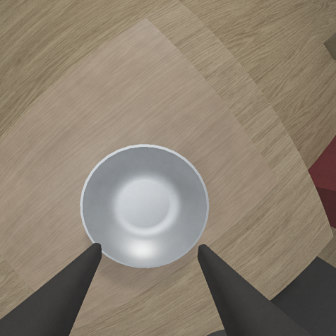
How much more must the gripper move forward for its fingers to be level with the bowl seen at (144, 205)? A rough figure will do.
0.13 m.
